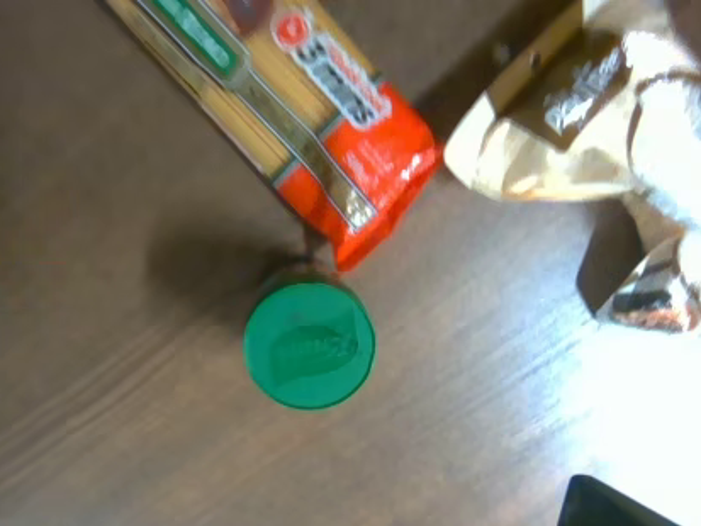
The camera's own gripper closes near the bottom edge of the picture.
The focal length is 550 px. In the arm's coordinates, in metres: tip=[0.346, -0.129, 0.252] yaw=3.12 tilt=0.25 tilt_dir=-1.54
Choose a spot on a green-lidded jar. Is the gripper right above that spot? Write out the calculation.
Green-lidded jar: at (311, 345)
Going straight down, the gripper lands at: (285, 310)
Error right in the image ≈ 0.012 m
Error up in the image ≈ -0.018 m
Image right, in the arm's axes = (cos(yaw), sin(yaw)) = (cos(3.12), sin(3.12)) = (-1.000, 0.022)
Image up, in the arm's axes = (-sin(yaw), cos(yaw)) = (-0.022, -1.000)
Move = error right × image right + error up × image up = 0.012 × (-1.000, 0.022) + (-0.018) × (-0.022, -1.000) = (-0.012, 0.018) m
Target = tip + move = (0.346, -0.129) + (-0.012, 0.018) = (0.334, -0.111) m
Distance to move = √((-0.012)² + 0.018²) = 0.022 m
Lined up (within 0.02 m)? 0.022 ≥ 0.02, so no
